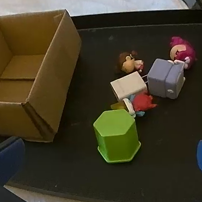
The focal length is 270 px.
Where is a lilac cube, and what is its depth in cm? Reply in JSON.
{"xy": [166, 77], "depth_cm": 37.0}
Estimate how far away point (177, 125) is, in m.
0.361
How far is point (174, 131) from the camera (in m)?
0.356
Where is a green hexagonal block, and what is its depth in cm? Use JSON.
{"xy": [116, 135], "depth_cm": 30.6}
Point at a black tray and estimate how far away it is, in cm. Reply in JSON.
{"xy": [175, 182], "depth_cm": 30.7}
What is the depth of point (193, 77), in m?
0.410
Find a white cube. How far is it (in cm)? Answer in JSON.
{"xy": [129, 85], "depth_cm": 40.2}
